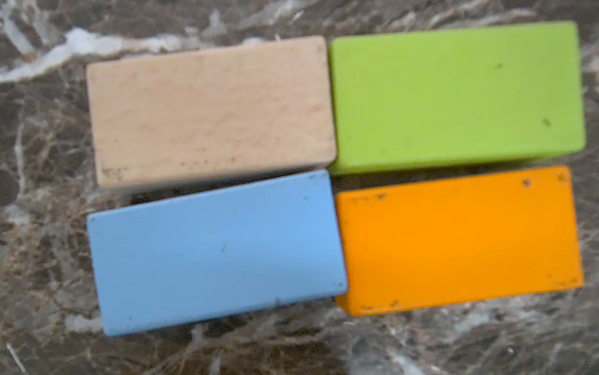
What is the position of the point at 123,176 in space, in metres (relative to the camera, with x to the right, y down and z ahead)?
(-0.043, -0.003, 0.079)

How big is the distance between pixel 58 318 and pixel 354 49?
104 mm

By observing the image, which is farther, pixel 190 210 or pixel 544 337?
pixel 544 337

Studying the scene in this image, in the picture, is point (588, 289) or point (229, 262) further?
point (588, 289)

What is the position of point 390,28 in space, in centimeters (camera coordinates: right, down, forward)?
(2.4, -4.2, 11.2)

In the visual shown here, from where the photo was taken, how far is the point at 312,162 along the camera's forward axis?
8.9 cm

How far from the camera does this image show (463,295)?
0.302 feet

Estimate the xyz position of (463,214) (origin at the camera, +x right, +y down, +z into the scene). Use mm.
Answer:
(39, 7, 94)

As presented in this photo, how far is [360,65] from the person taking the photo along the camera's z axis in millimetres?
93

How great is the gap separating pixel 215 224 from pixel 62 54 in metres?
0.066

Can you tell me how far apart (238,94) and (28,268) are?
2.92 inches

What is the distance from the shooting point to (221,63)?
3.42 inches

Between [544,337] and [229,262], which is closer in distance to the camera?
[229,262]

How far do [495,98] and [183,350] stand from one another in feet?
0.330

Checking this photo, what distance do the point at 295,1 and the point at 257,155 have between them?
4.8cm

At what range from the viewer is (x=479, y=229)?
3.72 inches

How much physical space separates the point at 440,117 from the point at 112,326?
93 mm

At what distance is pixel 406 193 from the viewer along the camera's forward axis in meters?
0.092

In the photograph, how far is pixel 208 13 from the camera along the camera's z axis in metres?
0.103

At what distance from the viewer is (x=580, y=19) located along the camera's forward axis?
0.123 meters

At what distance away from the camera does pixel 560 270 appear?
0.097 m
